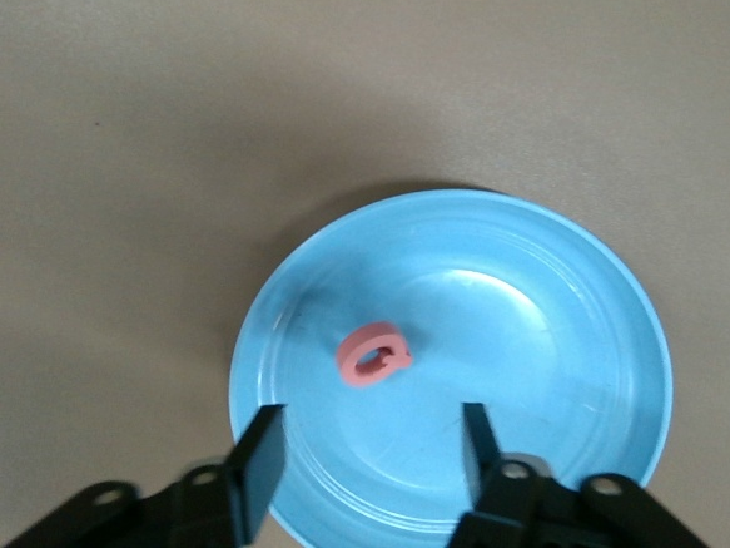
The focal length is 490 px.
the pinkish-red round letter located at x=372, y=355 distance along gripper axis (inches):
2.6
